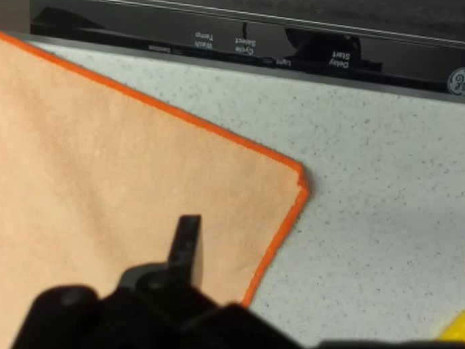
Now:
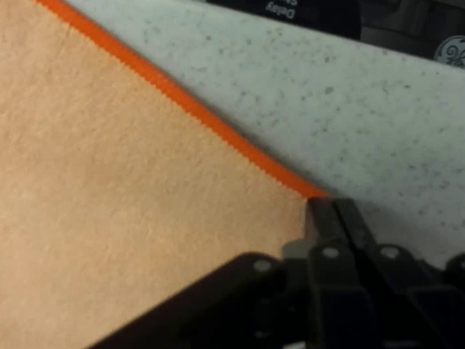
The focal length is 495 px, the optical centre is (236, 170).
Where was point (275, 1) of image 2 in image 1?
[334, 58]
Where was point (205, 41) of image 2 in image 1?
[292, 100]
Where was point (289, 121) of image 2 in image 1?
[344, 140]
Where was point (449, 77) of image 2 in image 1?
[439, 107]
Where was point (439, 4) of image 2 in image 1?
[447, 48]
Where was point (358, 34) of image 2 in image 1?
[392, 73]
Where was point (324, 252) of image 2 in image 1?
on the gripper
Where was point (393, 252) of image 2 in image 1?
on the gripper
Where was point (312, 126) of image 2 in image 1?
[358, 142]
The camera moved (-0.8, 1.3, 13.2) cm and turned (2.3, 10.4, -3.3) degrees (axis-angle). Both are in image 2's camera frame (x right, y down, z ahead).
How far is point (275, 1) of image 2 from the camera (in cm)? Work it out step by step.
Match in image 1: (334, 58)
Lens distortion: small
Corrected for the turn = (334, 58) rotated by (-2.3, -10.4, 3.3) degrees = (248, 84)
Disparity in y = 84 − 1 = 83 px
Pixels from centre = 84 − 170 = -86 px
Depth = (focal length × move down − pixels from centre × move ahead) / disparity = (495 × 1.3 − (-86) × 13.2) / 83 = (643.5 − (-1135.2)) / 83 = 1778.7 / 83 = 21.4 cm
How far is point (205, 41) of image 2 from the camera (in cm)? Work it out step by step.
Match in image 1: (292, 100)
Lens distortion: small
Corrected for the turn = (292, 100) rotated by (-2.3, -10.4, 3.3) degrees = (205, 121)
Disparity in y = 121 − 41 = 80 px
Pixels from centre = 121 − 170 = -49 px
Depth = (focal length × move down − pixels from centre × move ahead) / disparity = (495 × 1.3 − (-49) × 13.2) / 80 = (643.5 − (-646.8)) / 80 = 1290.3 / 80 = 16.1 cm
